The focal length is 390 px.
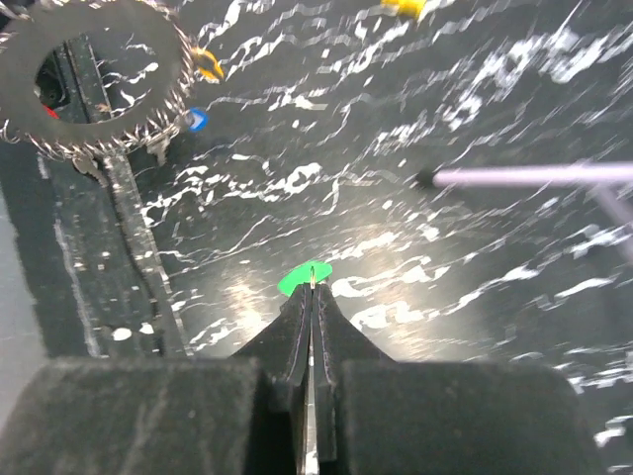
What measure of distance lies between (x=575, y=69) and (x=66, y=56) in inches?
23.42

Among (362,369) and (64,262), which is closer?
(362,369)

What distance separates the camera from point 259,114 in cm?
44.0

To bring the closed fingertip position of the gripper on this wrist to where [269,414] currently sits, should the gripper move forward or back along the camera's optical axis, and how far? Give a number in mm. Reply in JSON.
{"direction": "back", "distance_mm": 103}

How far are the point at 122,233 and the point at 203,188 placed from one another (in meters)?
0.11

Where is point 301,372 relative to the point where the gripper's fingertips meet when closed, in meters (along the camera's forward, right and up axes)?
(-0.079, -0.001, -0.004)

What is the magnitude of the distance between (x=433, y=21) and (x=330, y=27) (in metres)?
0.12

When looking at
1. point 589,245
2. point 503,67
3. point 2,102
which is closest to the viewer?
point 2,102

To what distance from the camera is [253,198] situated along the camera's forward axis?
430 millimetres

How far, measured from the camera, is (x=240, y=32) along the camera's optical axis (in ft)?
1.48

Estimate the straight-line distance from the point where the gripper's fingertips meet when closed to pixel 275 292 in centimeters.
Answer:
27.4

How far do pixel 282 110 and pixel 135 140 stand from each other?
0.581 ft

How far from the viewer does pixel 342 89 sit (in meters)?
0.44

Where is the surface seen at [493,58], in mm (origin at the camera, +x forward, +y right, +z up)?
(432, 198, 205)

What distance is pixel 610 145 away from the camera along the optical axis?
414 millimetres

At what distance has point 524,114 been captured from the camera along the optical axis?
0.42 meters

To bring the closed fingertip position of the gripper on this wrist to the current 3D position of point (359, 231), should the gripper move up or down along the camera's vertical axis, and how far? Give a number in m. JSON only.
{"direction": "up", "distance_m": 0.031}

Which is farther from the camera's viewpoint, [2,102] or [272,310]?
[272,310]

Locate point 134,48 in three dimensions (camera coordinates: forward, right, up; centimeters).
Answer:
(45.8, -21.8, 22.9)

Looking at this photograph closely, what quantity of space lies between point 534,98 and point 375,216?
0.724 ft

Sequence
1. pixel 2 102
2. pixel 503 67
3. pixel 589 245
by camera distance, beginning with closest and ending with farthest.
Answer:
pixel 2 102 → pixel 589 245 → pixel 503 67

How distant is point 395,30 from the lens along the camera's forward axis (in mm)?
442

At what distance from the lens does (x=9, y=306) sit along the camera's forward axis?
0.43m

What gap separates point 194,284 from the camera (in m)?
0.42

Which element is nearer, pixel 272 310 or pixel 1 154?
pixel 272 310

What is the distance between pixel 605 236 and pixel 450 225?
16.2cm

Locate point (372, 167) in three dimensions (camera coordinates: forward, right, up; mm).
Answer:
(426, 61, 81)
